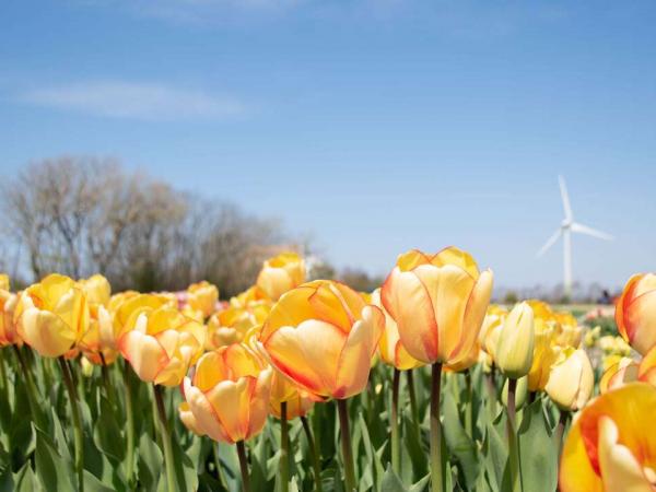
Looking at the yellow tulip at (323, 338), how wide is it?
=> 6.5 centimetres
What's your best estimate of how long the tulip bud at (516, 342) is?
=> 4.7 centimetres
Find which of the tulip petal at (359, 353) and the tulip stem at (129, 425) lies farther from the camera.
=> the tulip stem
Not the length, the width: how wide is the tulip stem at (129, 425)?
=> 0.6 centimetres
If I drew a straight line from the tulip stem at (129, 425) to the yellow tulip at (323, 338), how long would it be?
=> 34.3 centimetres
